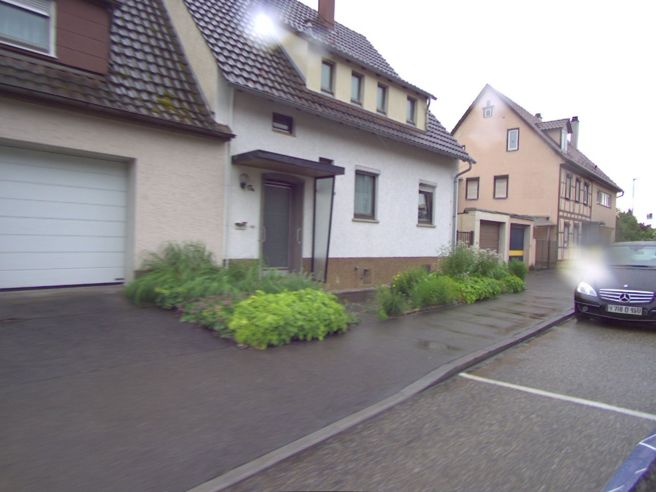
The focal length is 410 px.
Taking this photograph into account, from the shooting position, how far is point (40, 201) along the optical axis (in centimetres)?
647

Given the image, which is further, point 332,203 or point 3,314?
point 332,203

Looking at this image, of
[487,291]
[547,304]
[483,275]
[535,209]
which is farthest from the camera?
[535,209]

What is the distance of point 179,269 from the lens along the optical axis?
6.56m

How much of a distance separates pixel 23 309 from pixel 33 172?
7.26ft

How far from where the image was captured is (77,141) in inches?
251

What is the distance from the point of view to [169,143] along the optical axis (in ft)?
24.2

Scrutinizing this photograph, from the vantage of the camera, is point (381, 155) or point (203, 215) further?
point (381, 155)

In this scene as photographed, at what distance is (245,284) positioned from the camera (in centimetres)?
650

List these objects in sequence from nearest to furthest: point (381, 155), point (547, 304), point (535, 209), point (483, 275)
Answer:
1. point (547, 304)
2. point (483, 275)
3. point (381, 155)
4. point (535, 209)

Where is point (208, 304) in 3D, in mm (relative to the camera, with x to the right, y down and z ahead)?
(-1666, 776, 5673)

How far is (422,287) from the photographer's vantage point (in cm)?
836

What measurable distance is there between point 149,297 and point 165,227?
155 centimetres

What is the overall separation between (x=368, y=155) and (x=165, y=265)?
6.29 meters

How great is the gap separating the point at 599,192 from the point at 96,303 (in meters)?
31.7

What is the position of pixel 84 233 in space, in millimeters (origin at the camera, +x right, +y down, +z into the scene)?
(-4157, -198, 6922)

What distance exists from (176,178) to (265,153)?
5.64 ft

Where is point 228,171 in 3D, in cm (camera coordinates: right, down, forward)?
(-202, -147, 824)

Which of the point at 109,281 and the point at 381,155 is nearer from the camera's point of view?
the point at 109,281

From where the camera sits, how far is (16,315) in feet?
16.9

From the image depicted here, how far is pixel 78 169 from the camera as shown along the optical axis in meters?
6.82

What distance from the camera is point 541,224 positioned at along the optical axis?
2343cm

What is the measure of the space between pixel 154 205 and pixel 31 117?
214cm
